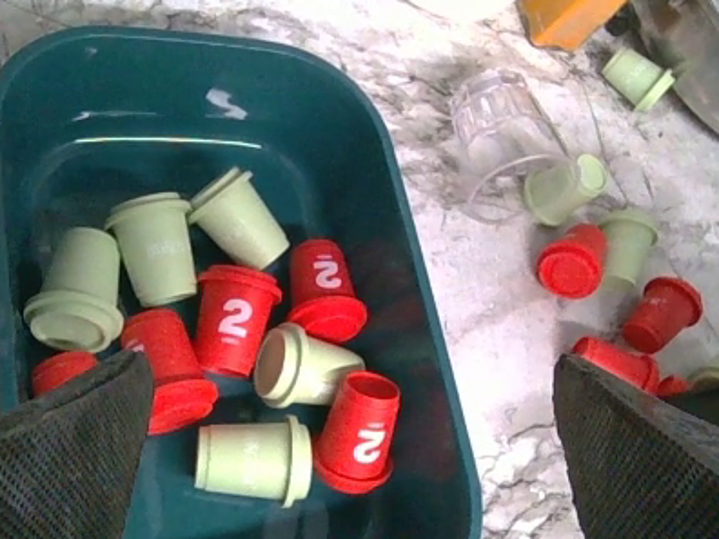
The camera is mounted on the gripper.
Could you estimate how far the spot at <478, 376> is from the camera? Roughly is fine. 37 cm
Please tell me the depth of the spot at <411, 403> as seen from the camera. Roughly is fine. 30 cm
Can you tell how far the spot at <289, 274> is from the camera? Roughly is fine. 34 cm
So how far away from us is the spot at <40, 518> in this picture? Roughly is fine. 10 cm
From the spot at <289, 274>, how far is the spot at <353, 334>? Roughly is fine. 4 cm
